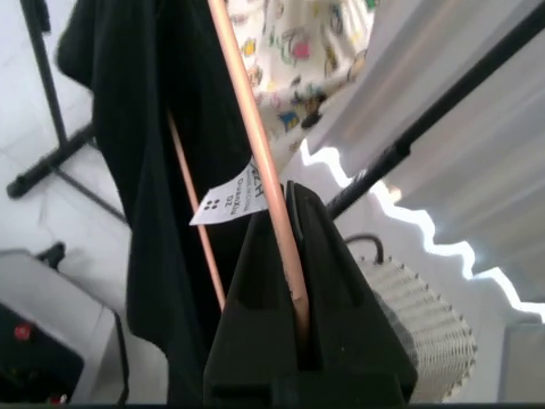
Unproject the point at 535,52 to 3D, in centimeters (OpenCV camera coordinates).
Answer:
(57.7, -33.3, 81.8)

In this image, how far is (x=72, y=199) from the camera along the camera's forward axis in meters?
1.033

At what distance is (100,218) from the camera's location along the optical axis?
1.039 metres

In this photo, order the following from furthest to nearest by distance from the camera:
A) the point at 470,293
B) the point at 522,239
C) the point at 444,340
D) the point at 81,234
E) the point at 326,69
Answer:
the point at 470,293 → the point at 522,239 → the point at 81,234 → the point at 444,340 → the point at 326,69

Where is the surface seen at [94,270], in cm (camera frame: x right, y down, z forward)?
(-48.6, 18.2, 97.3)

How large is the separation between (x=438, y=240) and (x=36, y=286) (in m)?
1.275

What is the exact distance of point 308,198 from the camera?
116 mm

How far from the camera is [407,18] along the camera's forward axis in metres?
0.860

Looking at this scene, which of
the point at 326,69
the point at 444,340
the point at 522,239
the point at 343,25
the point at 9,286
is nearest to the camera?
the point at 343,25

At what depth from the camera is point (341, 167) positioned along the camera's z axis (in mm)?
1375

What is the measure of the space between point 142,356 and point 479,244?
114.4 cm

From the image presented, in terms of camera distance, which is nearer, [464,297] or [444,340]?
[444,340]

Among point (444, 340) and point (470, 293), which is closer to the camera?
point (444, 340)

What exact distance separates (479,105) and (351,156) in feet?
1.457

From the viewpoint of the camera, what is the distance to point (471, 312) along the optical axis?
1350 mm

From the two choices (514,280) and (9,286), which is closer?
(9,286)

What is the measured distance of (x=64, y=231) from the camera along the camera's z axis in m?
0.988

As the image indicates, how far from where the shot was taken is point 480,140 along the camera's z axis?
1.001 metres

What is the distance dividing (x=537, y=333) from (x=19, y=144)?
182.7 centimetres

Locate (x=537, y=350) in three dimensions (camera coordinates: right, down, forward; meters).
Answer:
(0.908, 0.501, 1.275)

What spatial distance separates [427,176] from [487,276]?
0.518 m

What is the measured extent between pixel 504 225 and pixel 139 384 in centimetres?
116.7

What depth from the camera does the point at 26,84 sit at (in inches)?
44.69
